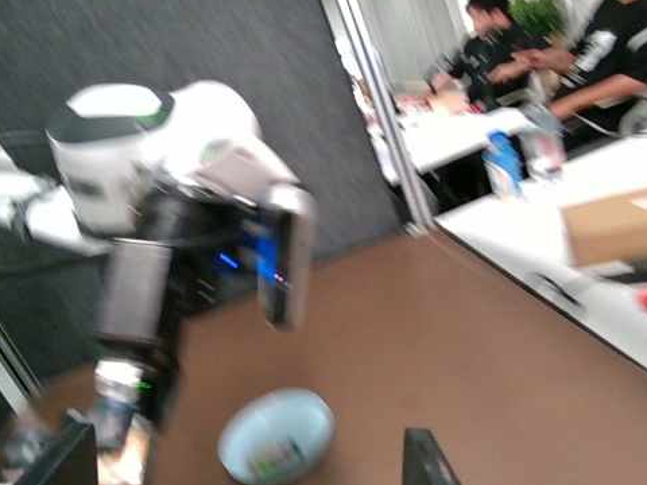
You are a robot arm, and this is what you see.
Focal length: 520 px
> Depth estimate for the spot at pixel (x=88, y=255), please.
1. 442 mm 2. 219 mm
1. 442 mm
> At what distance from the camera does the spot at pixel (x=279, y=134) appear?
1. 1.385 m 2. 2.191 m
1. 1.385 m
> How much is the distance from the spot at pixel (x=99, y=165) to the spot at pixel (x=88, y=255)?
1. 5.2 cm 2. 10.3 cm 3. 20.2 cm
2. 10.3 cm
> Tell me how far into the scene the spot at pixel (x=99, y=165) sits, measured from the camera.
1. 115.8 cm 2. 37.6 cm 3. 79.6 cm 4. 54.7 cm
2. 37.6 cm
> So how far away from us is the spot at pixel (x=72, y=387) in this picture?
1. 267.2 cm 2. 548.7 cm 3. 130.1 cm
3. 130.1 cm
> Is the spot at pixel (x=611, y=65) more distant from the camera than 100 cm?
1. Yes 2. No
1. Yes
